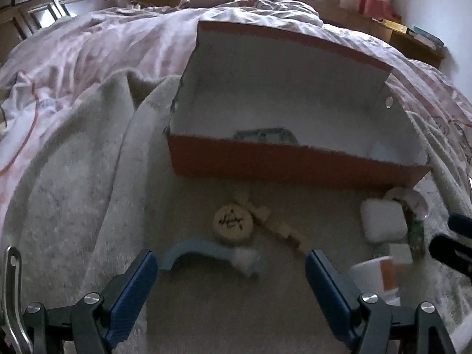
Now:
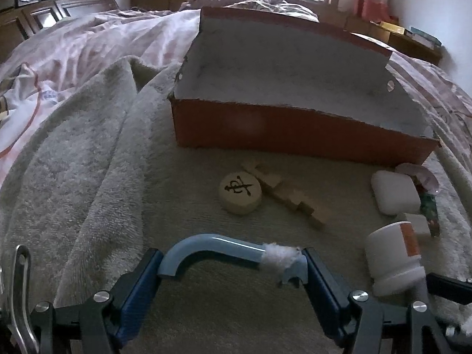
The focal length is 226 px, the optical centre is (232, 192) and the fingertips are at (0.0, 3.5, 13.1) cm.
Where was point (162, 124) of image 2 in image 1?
[158, 149]
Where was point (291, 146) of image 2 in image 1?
[283, 176]
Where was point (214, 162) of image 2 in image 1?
[208, 194]
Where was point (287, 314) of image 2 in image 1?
[272, 333]
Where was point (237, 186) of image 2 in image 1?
[230, 220]
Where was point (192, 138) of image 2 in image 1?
[187, 169]
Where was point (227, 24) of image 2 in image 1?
[224, 38]
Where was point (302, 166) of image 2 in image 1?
[293, 195]
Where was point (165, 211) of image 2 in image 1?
[164, 242]
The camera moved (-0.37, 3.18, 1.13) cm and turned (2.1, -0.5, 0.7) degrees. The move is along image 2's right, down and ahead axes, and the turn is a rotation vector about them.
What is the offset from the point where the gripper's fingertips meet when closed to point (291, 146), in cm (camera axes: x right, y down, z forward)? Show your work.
Match in image 1: (283, 176)
Lens distortion: small
Corrected for the turn = (283, 176) rotated by (-2.1, 0.5, -0.7) degrees = (285, 184)
Shift in y = 184 − 146 = 38 px
Pixels from centre = 184 − 192 = -8 px
Depth = (focal length × move down − pixels from centre × move ahead) / shift = (226 × 3.18 − (-8) × 1.13) / 38 = (718.68 − (-9.04)) / 38 = 727.72 / 38 = 19.2 cm
Right of the camera ≈ 5.2 cm
Down from the camera ≈ -4.1 cm
Offset = (right, down, depth) − fingertips = (5.2, -4.1, 19.2) − (0.0, 3.5, 13.1) = (5.2, -7.6, 6.1) cm
Between the fingers? no
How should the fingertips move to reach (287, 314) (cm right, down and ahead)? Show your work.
Match in image 1: (272, 333)
Lens distortion: too large to triangulate
Depth ≈ 12.1 cm
Right of the camera ≈ 3.4 cm
Down from the camera ≈ 7.5 cm
Offset = (right, down, depth) − fingertips = (3.4, 7.5, 12.1) − (0.0, 3.5, 13.1) = (3.4, 4.0, -1.0) cm
Between the fingers? no
